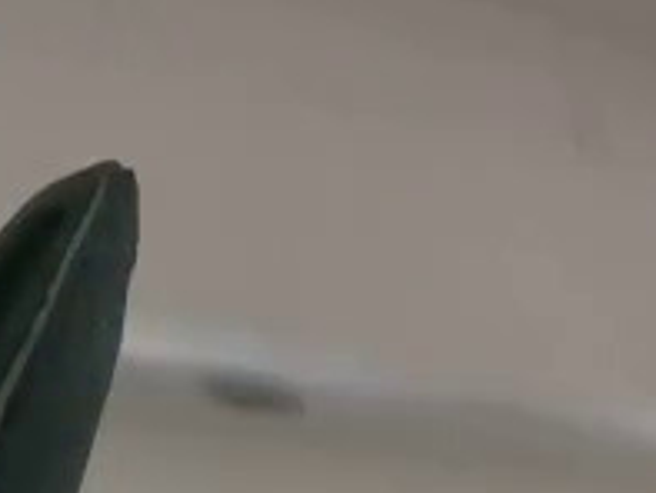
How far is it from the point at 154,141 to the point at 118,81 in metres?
0.01

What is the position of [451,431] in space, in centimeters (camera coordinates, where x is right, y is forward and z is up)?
(1.9, 16.3, -2.8)

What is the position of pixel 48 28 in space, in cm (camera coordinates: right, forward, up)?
(-4.7, 19.6, 3.8)

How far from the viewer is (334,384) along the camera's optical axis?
15.7cm

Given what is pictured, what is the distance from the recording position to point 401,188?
192 millimetres

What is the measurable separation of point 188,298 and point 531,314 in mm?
56

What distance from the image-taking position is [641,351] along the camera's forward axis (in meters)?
0.18

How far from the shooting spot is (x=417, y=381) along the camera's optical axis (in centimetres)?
16.0

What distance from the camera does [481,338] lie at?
0.17 metres

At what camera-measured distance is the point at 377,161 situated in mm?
196

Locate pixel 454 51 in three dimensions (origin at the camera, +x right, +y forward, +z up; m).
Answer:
(0.028, 0.230, 0.041)

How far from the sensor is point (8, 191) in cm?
16.5

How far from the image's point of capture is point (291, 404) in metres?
0.16

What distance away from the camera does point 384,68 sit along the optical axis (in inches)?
8.59
